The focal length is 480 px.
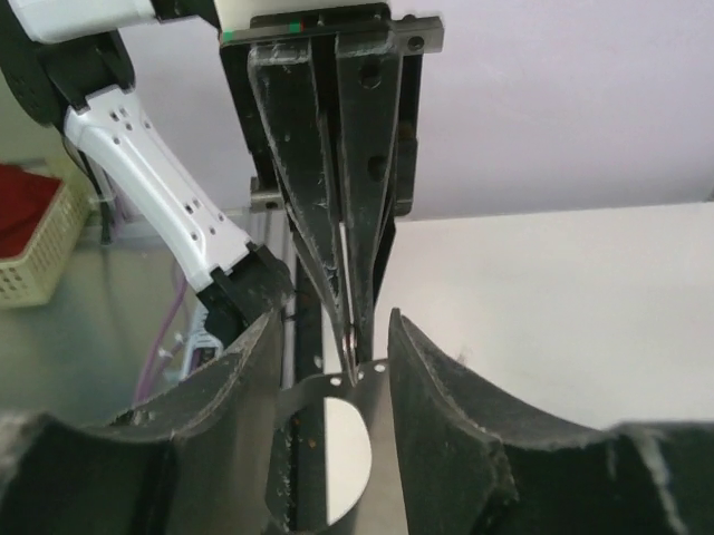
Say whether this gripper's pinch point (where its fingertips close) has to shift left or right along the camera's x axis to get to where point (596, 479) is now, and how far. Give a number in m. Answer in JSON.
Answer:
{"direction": "right", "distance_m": 0.025}

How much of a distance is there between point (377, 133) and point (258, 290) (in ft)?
1.050

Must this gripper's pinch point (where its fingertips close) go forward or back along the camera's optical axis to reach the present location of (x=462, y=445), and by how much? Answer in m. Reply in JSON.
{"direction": "back", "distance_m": 0.089}

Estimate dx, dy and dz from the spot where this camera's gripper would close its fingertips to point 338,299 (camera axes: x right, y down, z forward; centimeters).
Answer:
(0.0, -0.5, 3.5)

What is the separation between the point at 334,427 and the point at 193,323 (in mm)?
231

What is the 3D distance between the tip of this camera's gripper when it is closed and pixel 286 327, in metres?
0.467

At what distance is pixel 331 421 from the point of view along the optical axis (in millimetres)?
505

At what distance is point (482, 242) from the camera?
714 millimetres

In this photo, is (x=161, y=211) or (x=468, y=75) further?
(x=468, y=75)

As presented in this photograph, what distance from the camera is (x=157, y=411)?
0.241 ft

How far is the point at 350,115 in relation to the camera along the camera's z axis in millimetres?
165

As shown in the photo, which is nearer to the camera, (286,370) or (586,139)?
(286,370)

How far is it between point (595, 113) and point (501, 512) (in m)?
0.800

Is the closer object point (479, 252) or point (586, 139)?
point (479, 252)

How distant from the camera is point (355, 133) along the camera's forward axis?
169mm

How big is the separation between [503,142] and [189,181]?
50.0cm

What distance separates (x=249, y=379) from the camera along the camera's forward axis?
9.1 centimetres

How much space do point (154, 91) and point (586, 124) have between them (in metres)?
0.639

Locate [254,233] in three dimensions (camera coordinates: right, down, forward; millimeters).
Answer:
(-160, -53, 745)

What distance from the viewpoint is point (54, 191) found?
756 millimetres

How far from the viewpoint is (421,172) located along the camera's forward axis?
77.8 centimetres

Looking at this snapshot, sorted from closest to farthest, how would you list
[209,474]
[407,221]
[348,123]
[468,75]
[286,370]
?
[209,474] < [348,123] < [286,370] < [468,75] < [407,221]

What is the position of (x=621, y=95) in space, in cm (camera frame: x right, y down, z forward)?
(38.8, -25.3, 71.5)

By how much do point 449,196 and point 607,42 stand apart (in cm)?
30.4

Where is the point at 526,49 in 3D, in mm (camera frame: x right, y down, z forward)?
(230, -298, 661)

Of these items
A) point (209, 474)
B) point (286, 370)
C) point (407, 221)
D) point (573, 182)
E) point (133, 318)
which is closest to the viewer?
point (209, 474)

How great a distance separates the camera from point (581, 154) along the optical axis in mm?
777
